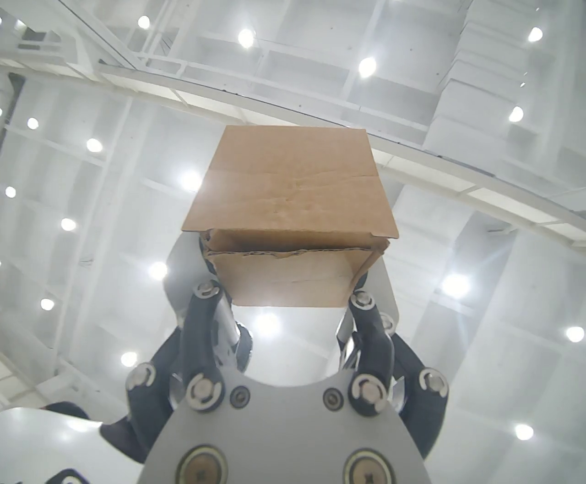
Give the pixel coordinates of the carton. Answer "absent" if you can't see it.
(287, 207)
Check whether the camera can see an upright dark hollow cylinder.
No.
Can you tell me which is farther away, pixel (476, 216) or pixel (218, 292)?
Pixel (476, 216).
